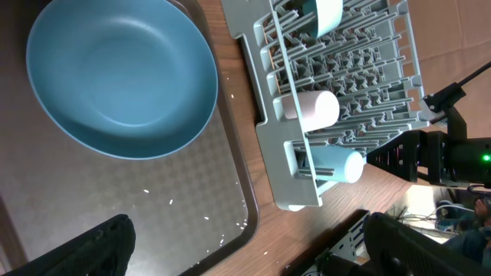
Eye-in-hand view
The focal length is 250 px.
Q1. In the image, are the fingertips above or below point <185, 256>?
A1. The fingertips appear above point <185, 256> in the image.

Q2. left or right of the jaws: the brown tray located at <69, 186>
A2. Going by the photo, left.

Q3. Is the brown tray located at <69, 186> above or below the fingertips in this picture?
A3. The brown tray located at <69, 186> appears above the fingertips in the picture.

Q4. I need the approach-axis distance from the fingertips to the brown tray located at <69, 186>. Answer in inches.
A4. Approx. 6.2 inches.

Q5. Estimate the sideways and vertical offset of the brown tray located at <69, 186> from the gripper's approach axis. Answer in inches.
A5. Move 8.0 inches to the left and 4.0 inches down.

